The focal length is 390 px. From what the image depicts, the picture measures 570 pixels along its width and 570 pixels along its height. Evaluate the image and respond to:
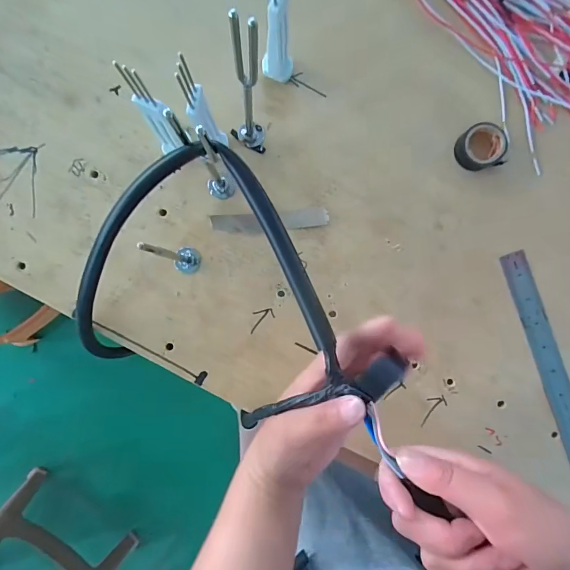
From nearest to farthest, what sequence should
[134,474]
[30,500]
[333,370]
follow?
[333,370] → [30,500] → [134,474]

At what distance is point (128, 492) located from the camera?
3.757 ft

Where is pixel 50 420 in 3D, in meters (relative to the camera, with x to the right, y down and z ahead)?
(-0.710, 0.411, 1.177)

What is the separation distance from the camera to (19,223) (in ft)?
1.23

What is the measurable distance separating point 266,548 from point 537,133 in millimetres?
437

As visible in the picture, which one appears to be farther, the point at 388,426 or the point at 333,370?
the point at 388,426

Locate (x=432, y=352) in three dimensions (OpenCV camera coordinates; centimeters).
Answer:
(14.6, 6.7, 38.5)

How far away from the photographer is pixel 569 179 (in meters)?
0.39

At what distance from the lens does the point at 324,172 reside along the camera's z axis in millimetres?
385

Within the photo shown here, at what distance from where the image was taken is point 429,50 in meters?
0.38

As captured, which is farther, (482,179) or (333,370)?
(482,179)

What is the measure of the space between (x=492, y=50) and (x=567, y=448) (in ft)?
1.31

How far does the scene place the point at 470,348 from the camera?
1.260 feet

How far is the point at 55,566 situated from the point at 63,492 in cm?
19.5

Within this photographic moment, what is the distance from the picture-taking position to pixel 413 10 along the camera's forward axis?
366 mm

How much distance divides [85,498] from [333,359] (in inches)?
45.96

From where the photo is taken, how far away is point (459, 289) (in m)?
0.38

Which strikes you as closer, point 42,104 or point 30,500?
point 42,104

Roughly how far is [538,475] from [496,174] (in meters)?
0.30

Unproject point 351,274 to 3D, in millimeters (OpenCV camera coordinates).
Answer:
(65, -10, 382)

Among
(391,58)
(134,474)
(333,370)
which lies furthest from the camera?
(134,474)

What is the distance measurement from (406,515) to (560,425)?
26.9 cm

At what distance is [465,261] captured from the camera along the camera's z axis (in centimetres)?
38.5
